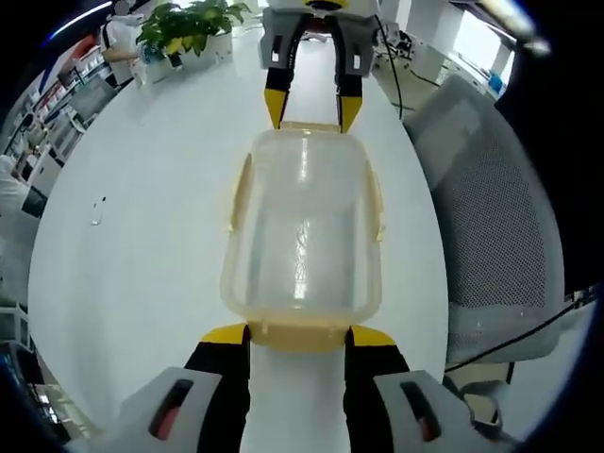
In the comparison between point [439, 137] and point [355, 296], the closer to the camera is point [355, 296].
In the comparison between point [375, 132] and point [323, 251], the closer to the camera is point [323, 251].
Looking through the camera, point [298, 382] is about 16.7 centimetres away.
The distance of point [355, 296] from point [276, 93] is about 20.1 centimetres.
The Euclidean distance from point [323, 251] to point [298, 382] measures 14.2 centimetres.
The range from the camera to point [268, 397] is 15.8 centimetres.
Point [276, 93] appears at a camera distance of 15.1 centimetres.
